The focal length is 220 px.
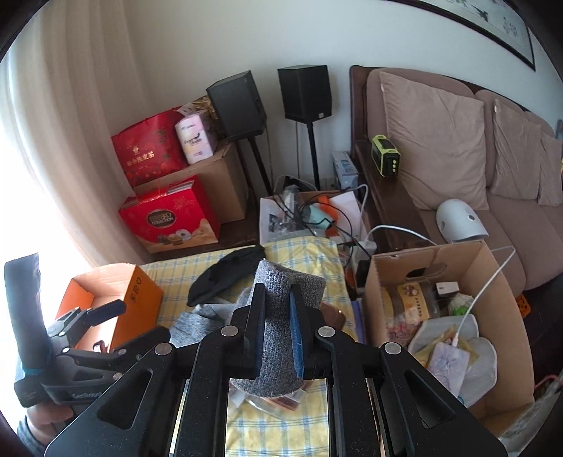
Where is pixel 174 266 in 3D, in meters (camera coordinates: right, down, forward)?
(-0.233, 0.075, 0.457)

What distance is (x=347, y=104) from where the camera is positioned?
32.49 inches

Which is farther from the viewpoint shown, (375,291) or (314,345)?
(375,291)

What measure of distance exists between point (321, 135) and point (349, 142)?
0.143 metres

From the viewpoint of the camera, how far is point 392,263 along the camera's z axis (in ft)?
1.021

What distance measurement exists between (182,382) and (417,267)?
38.4 centimetres

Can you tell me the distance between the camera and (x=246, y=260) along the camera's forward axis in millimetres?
409

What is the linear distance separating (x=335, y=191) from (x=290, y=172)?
347mm

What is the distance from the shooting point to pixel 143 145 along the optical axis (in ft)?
1.861

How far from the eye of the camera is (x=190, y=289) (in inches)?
14.89

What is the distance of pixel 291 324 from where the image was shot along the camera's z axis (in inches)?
3.94

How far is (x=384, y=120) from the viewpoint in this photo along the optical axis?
0.664 meters

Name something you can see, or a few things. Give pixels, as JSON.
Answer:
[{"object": "brown cardboard box", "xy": [457, 316]}]

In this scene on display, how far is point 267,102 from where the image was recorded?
0.815 metres

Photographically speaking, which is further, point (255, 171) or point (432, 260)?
point (255, 171)

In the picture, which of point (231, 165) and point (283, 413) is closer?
point (283, 413)

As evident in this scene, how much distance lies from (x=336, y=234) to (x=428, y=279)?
1.209ft

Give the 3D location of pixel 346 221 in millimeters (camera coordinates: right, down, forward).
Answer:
(238, -40, 703)
